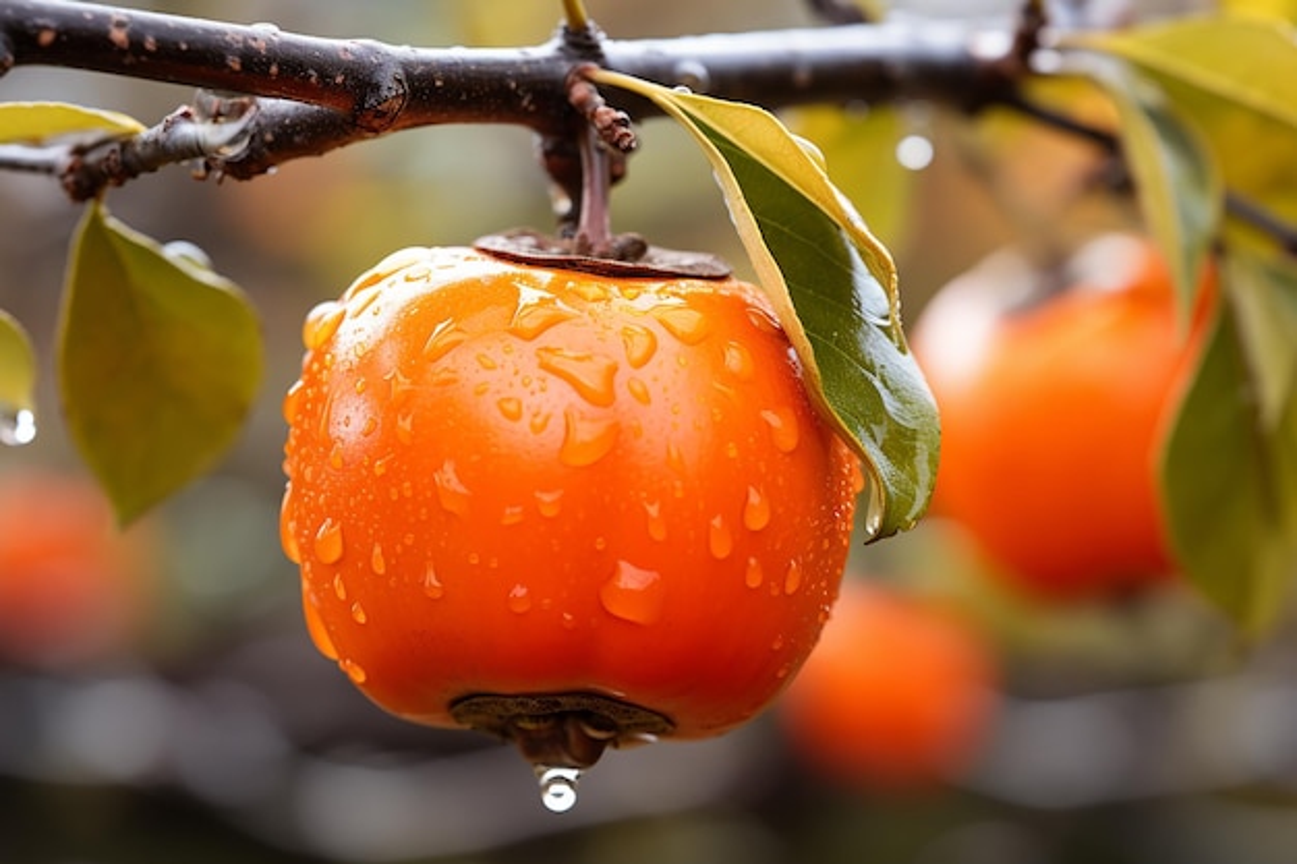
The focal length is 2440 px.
Q1. What's the distance to the persimmon calyx at pixel (x=612, y=264) from the camera position? [mm]
A1. 305 mm.

Q2. i need the depth for the persimmon stem
[mm]
A2. 315 mm.

Q3. Depth to the green leaf at pixel (x=821, y=293), please. [mm]
A3. 294 mm.

